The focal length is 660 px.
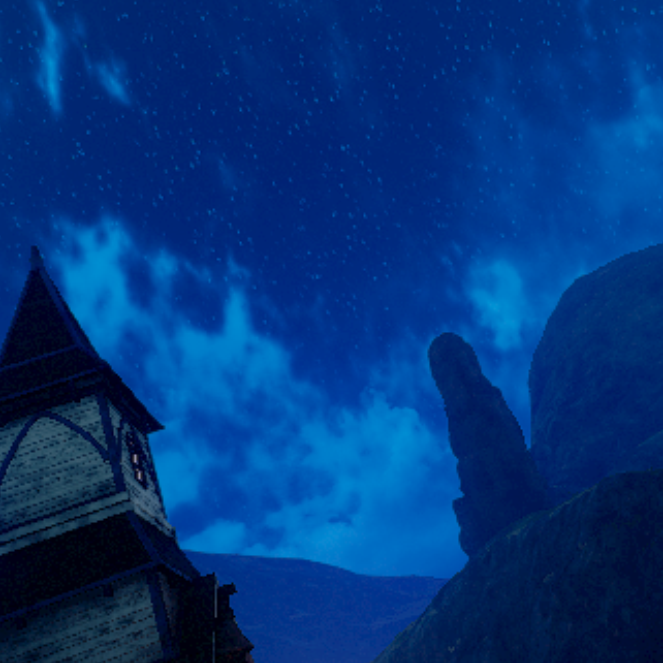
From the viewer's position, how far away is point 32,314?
67.6 ft

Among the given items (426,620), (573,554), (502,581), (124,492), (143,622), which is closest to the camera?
(143,622)

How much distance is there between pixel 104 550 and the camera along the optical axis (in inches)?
600

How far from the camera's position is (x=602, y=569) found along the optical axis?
126 feet

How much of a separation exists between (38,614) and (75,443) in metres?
4.26

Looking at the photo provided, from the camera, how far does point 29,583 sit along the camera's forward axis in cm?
1496

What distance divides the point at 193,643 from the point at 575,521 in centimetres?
4013

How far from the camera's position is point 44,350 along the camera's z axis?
63.7 ft

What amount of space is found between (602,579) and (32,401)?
34.2 meters

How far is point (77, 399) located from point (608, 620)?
31463mm

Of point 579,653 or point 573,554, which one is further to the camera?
point 573,554

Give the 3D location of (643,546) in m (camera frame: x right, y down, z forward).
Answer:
(19.10, 13.21, 37.28)

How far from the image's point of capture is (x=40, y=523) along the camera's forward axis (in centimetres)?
1600

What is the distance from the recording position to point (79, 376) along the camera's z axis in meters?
17.8

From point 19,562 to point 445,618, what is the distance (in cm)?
4766

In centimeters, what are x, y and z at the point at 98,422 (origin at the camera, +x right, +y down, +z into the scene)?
(-589, 246, 1745)

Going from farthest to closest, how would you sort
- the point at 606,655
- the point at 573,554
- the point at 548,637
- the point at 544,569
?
1. the point at 544,569
2. the point at 573,554
3. the point at 548,637
4. the point at 606,655

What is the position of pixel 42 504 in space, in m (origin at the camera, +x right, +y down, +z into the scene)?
(-6.94, 4.33, 16.41)

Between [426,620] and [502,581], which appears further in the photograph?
[426,620]

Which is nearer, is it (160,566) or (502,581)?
(160,566)

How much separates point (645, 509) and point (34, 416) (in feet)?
125

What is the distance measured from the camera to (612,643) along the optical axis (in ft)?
108

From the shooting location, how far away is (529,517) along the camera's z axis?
196 feet
